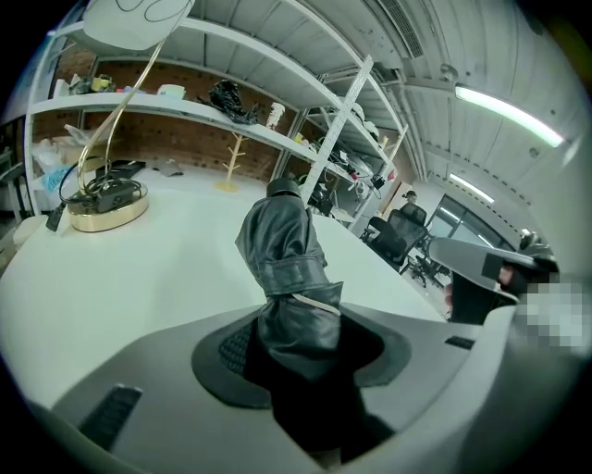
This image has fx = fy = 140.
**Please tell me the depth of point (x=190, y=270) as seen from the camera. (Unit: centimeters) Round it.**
Estimated at 14 centimeters.

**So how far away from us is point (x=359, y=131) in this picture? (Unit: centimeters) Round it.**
The camera is 101 centimeters from point (x=359, y=131).

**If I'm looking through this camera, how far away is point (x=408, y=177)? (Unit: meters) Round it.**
It's roughly 3.53 meters from the lens.

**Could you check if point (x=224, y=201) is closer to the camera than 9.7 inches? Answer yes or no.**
no

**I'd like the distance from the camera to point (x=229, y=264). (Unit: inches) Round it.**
I'd say 7 inches.

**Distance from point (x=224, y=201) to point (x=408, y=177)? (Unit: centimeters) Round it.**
I'd say 514 centimeters.

